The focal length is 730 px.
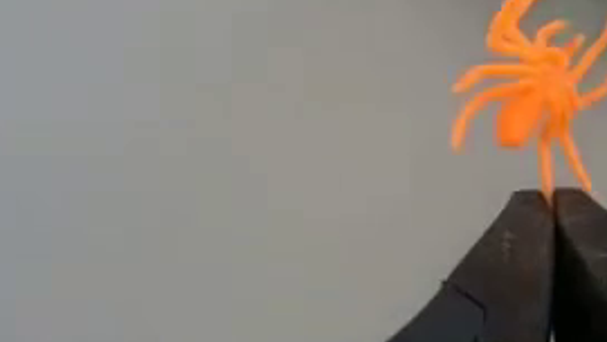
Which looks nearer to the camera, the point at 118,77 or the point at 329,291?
the point at 329,291

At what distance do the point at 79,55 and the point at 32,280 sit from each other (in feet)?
0.222

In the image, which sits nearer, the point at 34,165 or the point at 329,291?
the point at 329,291

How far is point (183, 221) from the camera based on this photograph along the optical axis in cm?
21.6

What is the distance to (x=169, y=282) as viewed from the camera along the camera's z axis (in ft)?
0.693

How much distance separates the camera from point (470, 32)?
0.219 meters

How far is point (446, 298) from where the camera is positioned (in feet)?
0.234

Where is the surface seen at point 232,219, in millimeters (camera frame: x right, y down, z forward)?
(-18, 13, 214)

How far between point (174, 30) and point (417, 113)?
0.265ft

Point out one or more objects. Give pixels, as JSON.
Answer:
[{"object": "orange plastic spider", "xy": [540, 93]}]

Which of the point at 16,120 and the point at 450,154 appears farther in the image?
the point at 16,120

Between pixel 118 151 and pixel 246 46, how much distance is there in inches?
1.89

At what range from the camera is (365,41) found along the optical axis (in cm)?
22.4

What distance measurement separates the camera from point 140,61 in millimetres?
234

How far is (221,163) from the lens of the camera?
0.720ft

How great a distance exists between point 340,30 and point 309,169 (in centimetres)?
4.6

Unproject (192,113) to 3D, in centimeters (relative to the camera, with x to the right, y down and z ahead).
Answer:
(-3.2, -1.7, 22.6)

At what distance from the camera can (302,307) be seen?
0.203 m
